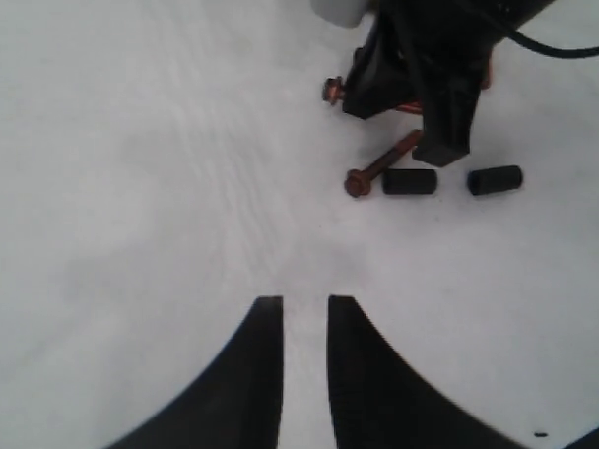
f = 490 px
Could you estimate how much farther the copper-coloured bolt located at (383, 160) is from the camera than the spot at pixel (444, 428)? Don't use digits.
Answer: Twenty-six centimetres
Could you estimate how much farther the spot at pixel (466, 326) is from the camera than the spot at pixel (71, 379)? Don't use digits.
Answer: Five centimetres
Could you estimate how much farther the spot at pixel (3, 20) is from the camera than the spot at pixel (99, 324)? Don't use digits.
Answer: Five centimetres
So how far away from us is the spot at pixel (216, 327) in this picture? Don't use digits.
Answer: Twenty-nine centimetres
